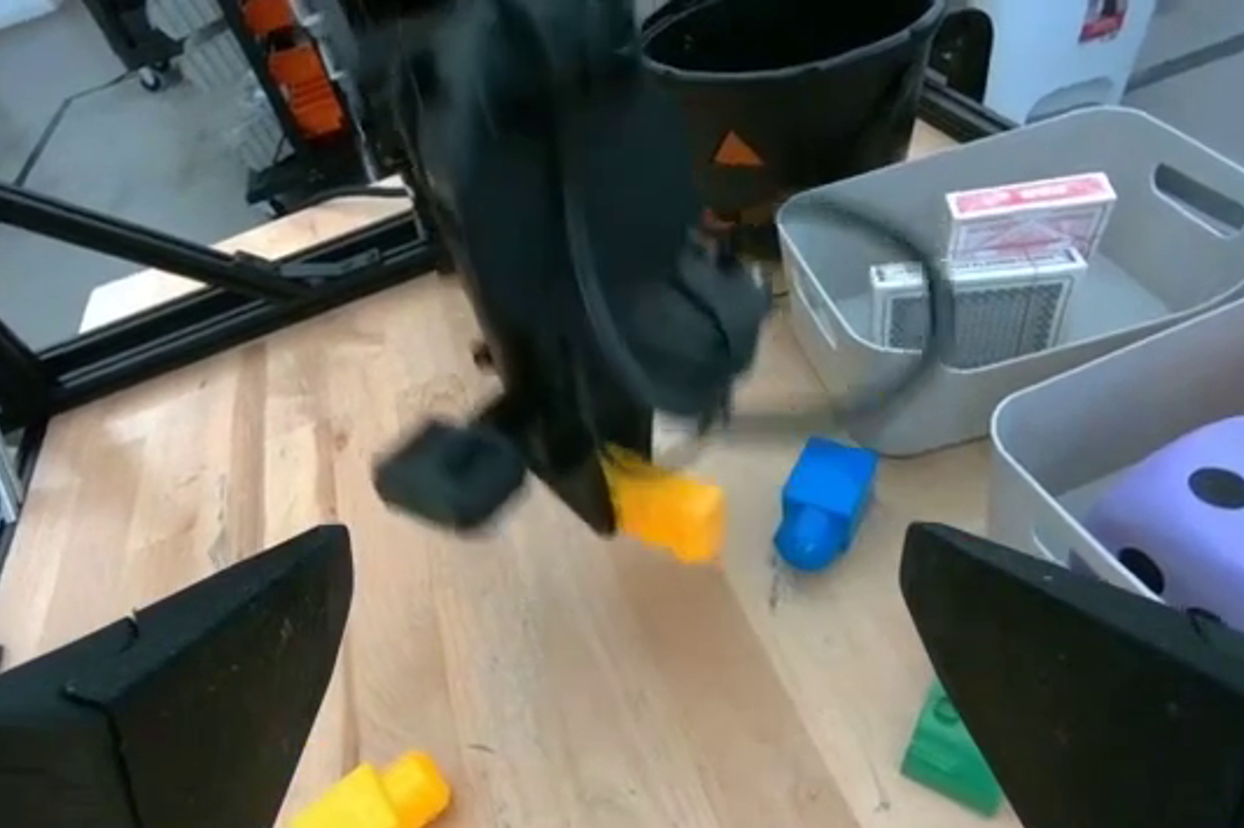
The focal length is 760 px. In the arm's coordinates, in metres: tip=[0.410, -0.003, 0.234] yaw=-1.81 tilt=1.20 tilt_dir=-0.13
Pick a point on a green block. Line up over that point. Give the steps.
Green block: at (946, 766)
Going straight down, the gripper lands: below the picture
Gap right in the picture ~ 0.075 m
Gap up in the picture ~ 0.048 m
Picture right, in the arm's axes = (cos(yaw), sin(yaw)) = (cos(-1.81), sin(-1.81)) = (-0.237, -0.972)
Picture up, in the arm's axes = (-sin(yaw), cos(yaw)) = (0.972, -0.237)
Move = gap right * picture right + gap up * picture up = 0.075 * (-0.237, -0.972) + 0.048 * (0.972, -0.237) = (0.029, -0.084) m
Target = tip + move = (0.410, -0.003) + (0.029, -0.084) = (0.439, -0.087) m
Length of the move = sqrt(0.029**2 + (-0.084)**2) = 0.089 m
Already lined up (within 0.02 m)? 0.089 >= 0.02, so no
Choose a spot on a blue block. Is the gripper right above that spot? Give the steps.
Blue block: at (825, 490)
Going straight down, the gripper lands: below the picture
Gap right in the picture ~ 0.063 m
Gap up in the picture ~ 0.161 m
Picture right, in the arm's axes = (cos(yaw), sin(yaw)) = (cos(-1.81), sin(-1.81)) = (-0.237, -0.972)
Picture up, in the arm's axes = (-sin(yaw), cos(yaw)) = (0.972, -0.237)
Move = gap right * picture right + gap up * picture up = 0.063 * (-0.237, -0.972) + 0.161 * (0.972, -0.237) = (0.142, -0.099) m
Target = tip + move = (0.410, -0.003) + (0.142, -0.099) = (0.552, -0.102) m
Length of the move = sqrt(0.142**2 + (-0.099)**2) = 0.173 m
Lined up (within 0.02 m)? 0.173 >= 0.02, so no
